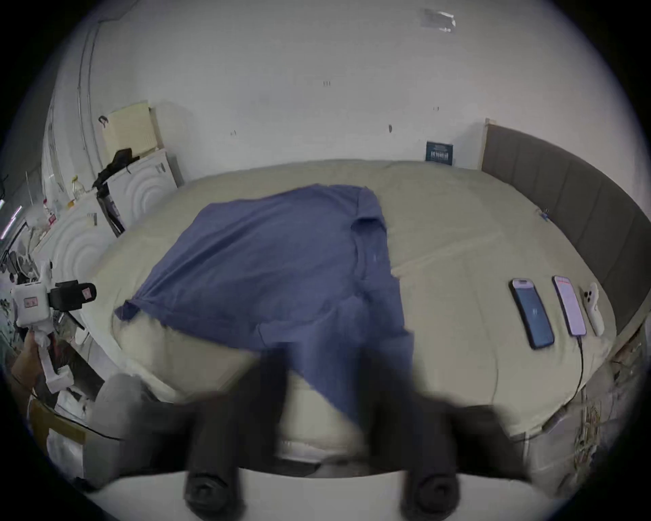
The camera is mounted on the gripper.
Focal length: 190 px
Is the distance from the camera to pixel (x=356, y=130) greater than the distance to pixel (x=303, y=428)? -> yes
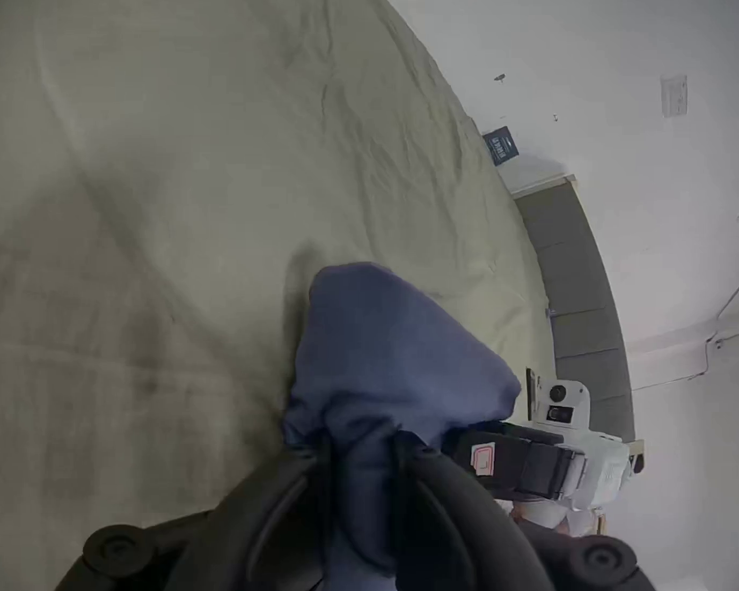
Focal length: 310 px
Is the distance from the camera to pixel (x=541, y=181) greater than the distance to pixel (x=447, y=208)? -> yes
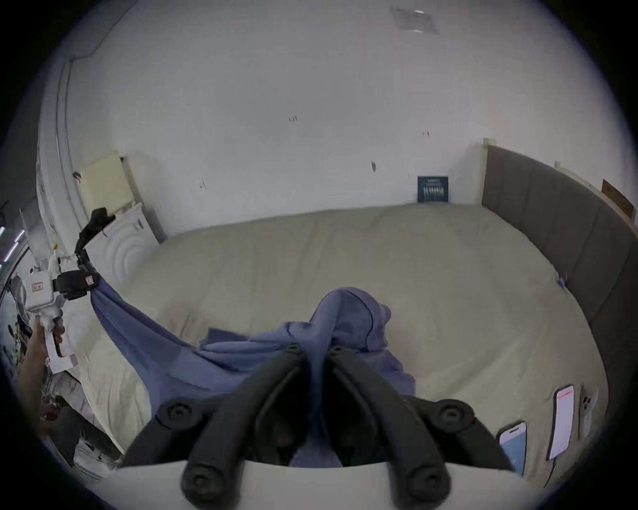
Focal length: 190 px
Is the distance from the camera to pixel (x=292, y=177) greater than the distance to pixel (x=330, y=143)? -> yes
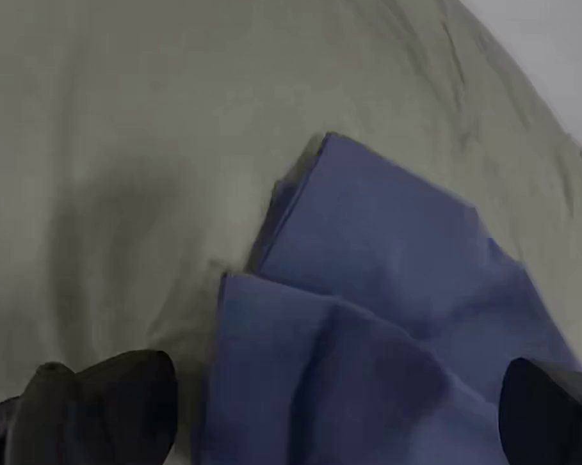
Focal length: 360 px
Is the distance from the camera to pixel (x=577, y=31) greater than the distance to pixel (x=543, y=284)? -> yes
